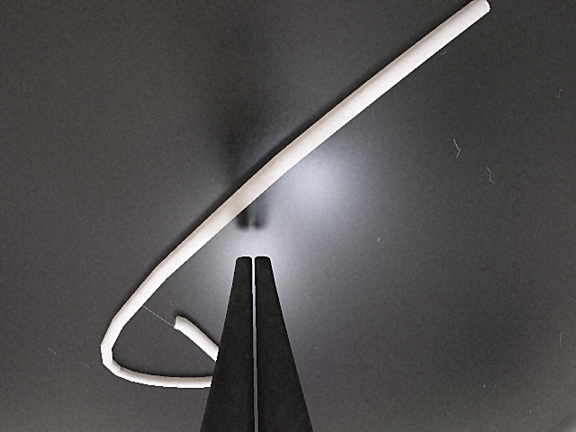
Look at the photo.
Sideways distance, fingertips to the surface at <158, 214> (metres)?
Relative to the jaws, the side-to-side position of the surface at <158, 214> is 0.034 m to the left.
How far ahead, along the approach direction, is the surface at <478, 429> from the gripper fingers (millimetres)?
The approach-axis offset between the TCP and the surface at <478, 429> is 11 mm.
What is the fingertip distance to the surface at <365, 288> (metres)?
The distance separating the surface at <365, 288> from the fingertips is 0.058 m.
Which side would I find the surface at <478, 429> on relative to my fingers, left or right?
Compared with the jaws, the surface at <478, 429> is off to the right.
